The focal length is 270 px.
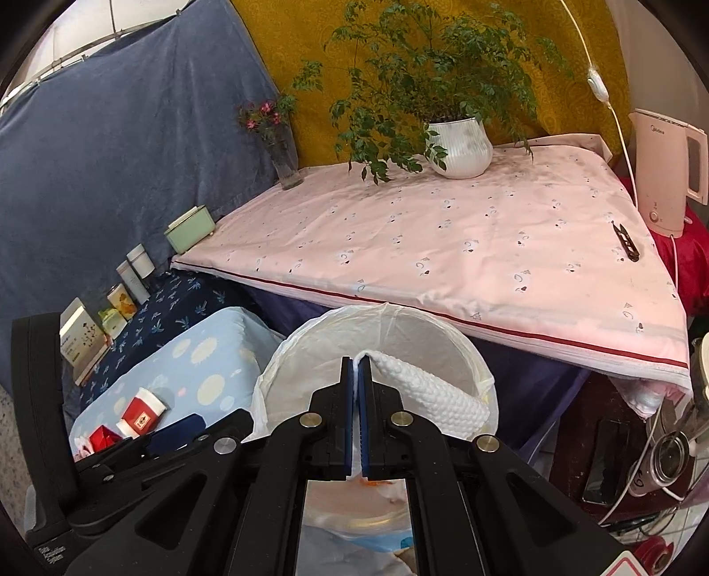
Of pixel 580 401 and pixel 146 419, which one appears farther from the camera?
pixel 580 401

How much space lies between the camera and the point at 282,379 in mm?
319

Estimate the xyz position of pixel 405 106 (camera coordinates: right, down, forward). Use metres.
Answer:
(0.111, -0.437, 0.511)

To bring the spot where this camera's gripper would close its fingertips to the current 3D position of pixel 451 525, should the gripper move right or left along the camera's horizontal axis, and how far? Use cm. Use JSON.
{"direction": "right", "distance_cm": 1.9}

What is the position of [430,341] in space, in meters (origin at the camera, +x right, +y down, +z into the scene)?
(0.085, 0.050, 0.305)

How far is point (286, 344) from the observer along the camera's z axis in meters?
0.331

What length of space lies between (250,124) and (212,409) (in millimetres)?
1009

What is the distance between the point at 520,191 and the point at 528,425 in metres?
0.530

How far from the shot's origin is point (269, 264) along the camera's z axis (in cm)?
47.9

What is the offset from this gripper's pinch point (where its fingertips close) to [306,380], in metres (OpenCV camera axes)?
(-0.067, 0.074, 0.223)

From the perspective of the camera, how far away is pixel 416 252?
37.0 centimetres

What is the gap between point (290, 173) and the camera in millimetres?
1043

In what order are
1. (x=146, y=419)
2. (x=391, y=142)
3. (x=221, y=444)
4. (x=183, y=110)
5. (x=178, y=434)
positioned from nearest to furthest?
(x=221, y=444) < (x=178, y=434) < (x=146, y=419) < (x=391, y=142) < (x=183, y=110)

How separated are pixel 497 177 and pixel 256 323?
0.598m

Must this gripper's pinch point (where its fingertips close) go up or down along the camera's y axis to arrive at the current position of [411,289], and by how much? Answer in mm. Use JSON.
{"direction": "up", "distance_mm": 46}

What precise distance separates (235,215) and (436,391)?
42.92 inches

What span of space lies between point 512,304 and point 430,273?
10.9 cm

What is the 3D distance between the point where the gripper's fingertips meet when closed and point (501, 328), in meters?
0.178

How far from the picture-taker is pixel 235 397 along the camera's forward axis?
1.029 ft

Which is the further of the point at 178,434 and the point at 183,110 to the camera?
the point at 183,110

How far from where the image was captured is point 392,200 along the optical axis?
1.831 ft

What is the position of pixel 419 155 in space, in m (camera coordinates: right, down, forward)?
(0.144, -0.327, 0.559)

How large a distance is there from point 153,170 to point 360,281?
3.431 feet

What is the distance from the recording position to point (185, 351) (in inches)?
17.23

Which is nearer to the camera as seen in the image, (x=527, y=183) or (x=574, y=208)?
(x=574, y=208)

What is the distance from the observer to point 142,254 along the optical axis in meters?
0.844

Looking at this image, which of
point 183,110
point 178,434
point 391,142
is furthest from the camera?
point 183,110
